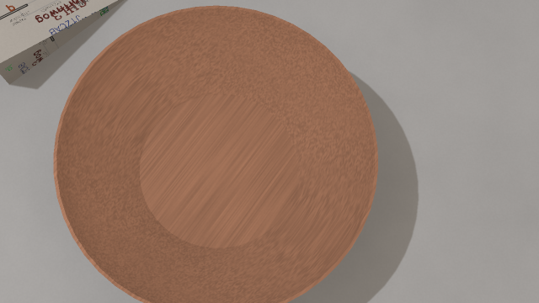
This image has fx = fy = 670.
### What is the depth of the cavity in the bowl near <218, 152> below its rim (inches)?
approx. 1.0 inches

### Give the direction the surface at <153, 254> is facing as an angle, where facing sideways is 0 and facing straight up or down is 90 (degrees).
approx. 49°

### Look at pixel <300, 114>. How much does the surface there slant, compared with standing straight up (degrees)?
approx. 51°

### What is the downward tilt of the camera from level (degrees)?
approx. 75°

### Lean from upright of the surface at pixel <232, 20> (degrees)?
approx. 37°

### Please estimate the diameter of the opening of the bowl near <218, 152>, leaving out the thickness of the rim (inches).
approx. 4.5 inches

